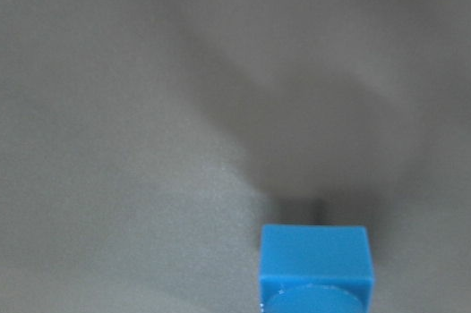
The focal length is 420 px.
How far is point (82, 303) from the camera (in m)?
0.182
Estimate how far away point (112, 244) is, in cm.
15.9
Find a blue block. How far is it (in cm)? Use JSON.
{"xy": [316, 274], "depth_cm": 11.1}
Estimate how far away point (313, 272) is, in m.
0.112
